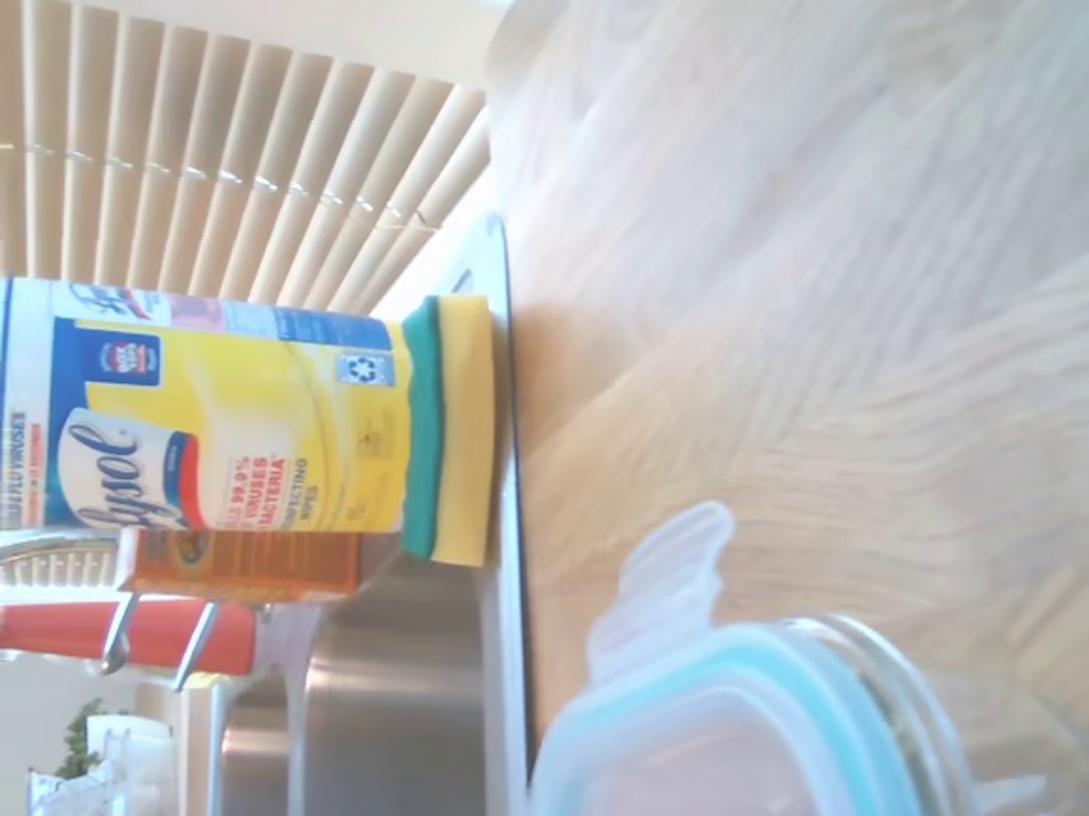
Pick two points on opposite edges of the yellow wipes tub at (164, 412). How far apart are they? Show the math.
Physical size ≈ 10.0 cm
Edges: (241, 529), (250, 305)
Apparent size = sqrt((250 - 241)^2 + (529 - 305)^2) = 224 px
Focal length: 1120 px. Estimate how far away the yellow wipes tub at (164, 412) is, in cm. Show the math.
Distance = focal length * physical size / apparent size = 1120 * 10.0 / 224 = 50.0 cm
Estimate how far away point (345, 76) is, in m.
0.581
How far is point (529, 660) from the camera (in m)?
0.415
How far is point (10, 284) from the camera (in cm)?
46.0
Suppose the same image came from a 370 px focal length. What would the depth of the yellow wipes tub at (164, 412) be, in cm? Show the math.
Distance = focal length * physical size / apparent size = 370 * 10.0 / 224 = 16.5 cm
